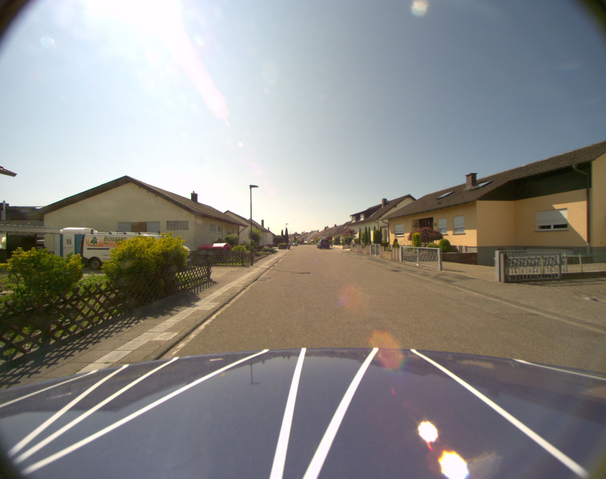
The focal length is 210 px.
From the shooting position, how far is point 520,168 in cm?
1667

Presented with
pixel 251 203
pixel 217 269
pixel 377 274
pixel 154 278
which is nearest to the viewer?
pixel 154 278

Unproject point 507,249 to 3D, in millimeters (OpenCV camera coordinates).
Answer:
(14538, 538, 15222)

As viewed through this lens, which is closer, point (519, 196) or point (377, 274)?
point (377, 274)

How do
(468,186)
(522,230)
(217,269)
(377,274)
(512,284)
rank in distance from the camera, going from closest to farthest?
(512,284) → (377,274) → (217,269) → (522,230) → (468,186)

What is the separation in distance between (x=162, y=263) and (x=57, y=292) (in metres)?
1.98

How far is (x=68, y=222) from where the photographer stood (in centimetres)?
1668

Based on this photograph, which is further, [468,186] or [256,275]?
[468,186]

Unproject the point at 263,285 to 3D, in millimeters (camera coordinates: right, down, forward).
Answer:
(-1601, 1695, 8301)

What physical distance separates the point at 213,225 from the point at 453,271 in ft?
62.6

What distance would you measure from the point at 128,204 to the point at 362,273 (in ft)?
59.8

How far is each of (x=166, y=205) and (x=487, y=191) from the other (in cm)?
2369

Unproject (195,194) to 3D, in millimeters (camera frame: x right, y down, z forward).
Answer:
(-12633, -5531, 24715)

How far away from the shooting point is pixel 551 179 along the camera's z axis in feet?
43.1

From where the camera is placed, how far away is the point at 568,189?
1244 cm

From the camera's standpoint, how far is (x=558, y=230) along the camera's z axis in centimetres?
1303

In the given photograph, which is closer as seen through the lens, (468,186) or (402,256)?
(402,256)

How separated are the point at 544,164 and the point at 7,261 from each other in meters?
25.2

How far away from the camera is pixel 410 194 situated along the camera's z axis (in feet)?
117

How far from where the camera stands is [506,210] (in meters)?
15.2

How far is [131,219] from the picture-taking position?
16.7 meters

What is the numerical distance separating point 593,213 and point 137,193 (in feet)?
96.2

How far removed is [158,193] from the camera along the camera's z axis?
16044 mm
